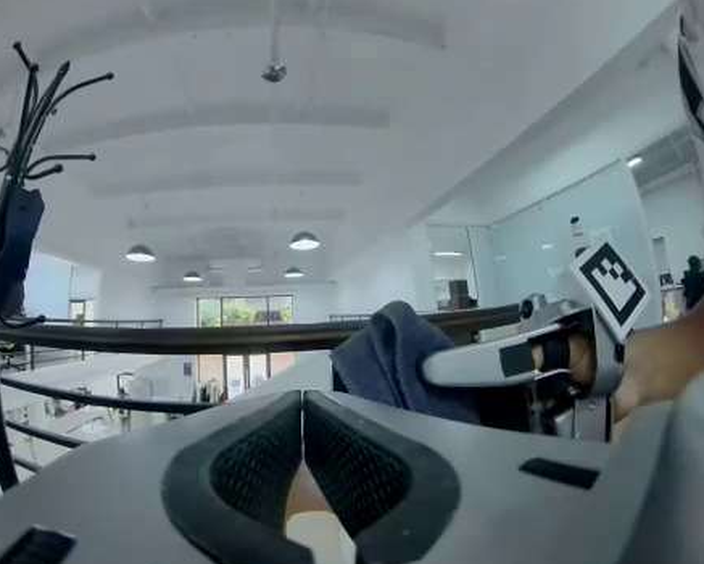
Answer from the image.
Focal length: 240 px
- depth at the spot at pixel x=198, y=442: 5.7 cm
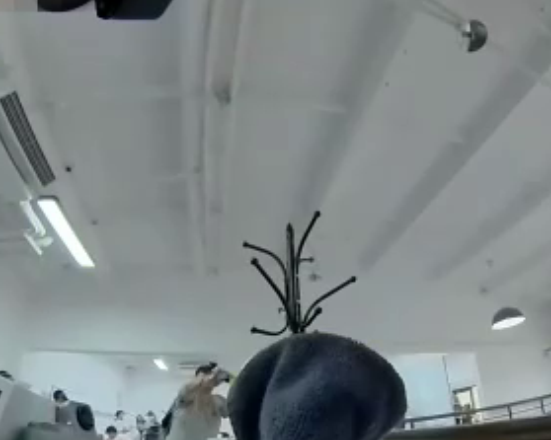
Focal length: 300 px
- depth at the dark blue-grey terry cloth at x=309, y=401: 8.6 cm
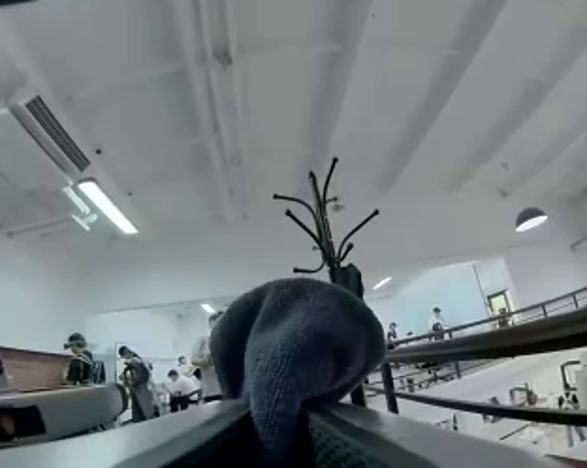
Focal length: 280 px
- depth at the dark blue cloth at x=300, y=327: 9.9 cm
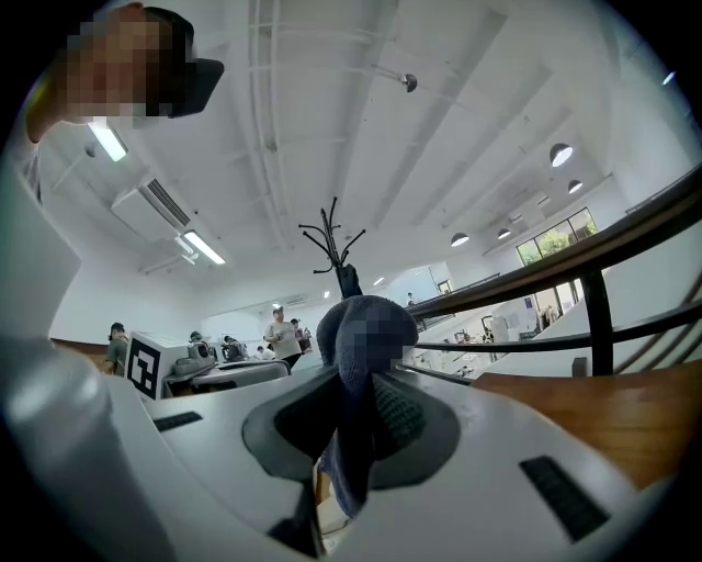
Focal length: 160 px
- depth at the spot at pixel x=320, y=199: 404.4 cm
